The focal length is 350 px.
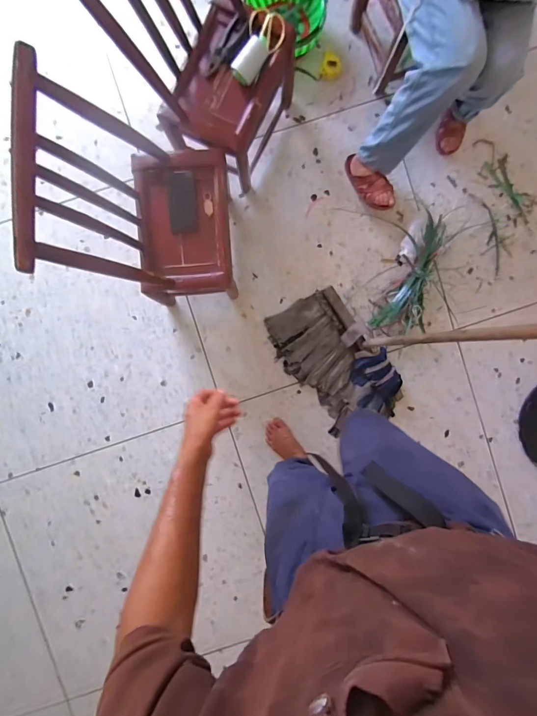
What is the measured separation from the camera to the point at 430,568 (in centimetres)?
29.8

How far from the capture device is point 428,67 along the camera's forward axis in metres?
0.899

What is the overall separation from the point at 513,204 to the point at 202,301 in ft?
3.906

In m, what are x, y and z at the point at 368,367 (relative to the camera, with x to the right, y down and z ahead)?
(0.352, 0.032, 1.251)

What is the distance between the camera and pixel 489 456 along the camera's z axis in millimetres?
1320

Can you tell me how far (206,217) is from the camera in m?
1.009

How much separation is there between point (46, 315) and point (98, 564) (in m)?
0.961

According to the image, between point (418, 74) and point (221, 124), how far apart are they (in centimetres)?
53.3

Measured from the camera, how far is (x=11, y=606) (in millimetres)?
1407

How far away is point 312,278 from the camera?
1.292 m

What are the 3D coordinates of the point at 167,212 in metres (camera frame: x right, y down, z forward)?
(-0.289, -0.417, 1.016)

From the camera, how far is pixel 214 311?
127.6 centimetres

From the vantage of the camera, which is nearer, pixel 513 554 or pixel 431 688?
pixel 431 688

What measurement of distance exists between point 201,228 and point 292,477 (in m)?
0.719

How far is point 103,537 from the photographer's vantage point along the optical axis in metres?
1.346

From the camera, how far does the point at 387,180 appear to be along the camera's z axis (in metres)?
1.217

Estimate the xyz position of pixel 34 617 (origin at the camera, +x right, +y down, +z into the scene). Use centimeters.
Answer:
(-93.0, 102.9, 140.8)

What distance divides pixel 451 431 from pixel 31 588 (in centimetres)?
169.9

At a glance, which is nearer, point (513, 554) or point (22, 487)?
point (513, 554)

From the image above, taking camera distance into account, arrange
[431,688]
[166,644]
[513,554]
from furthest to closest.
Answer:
[166,644]
[513,554]
[431,688]

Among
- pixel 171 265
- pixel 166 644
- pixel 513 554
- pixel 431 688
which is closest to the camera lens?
pixel 431 688

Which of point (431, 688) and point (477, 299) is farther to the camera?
point (477, 299)

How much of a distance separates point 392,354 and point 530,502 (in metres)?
0.753
